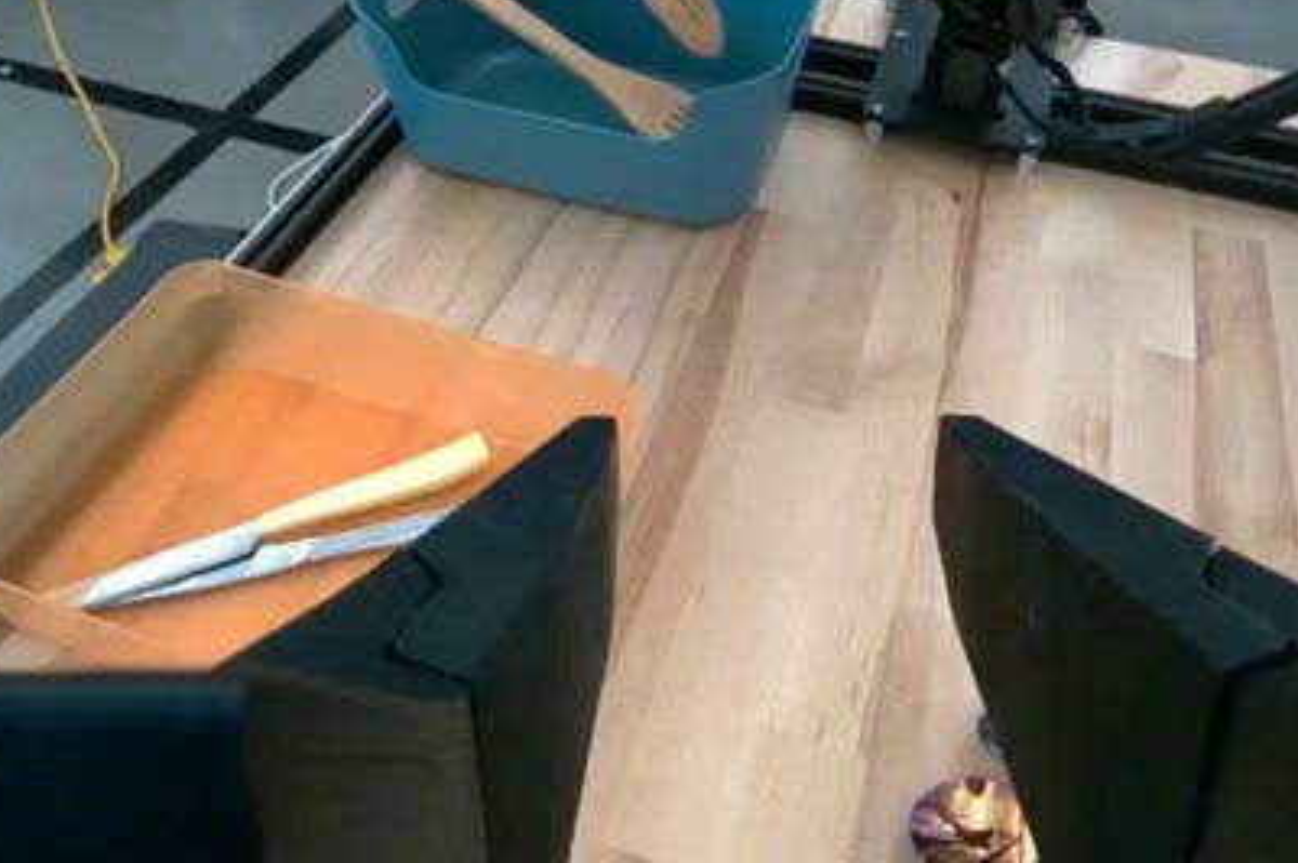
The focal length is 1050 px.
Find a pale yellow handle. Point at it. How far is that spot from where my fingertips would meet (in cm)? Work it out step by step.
Where the fingertips would meet: at (784, 472), depth ≈ 11.0 cm
Pale yellow handle: at (429, 472), depth ≈ 50.9 cm
Ahead = object depth − fingertip depth = 50.9 − 11.0 = 39.9 cm
Right of the fingertips ≈ -13.4 cm
Down from the fingertips ≈ 7.0 cm
Straight-line distance = √(ahead² + right² + down²) = √(39.9² + (-13.4)² + 7.0²) = 42.7 cm
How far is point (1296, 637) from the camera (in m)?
0.062
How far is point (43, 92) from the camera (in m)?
2.203
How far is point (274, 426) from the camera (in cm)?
54.7
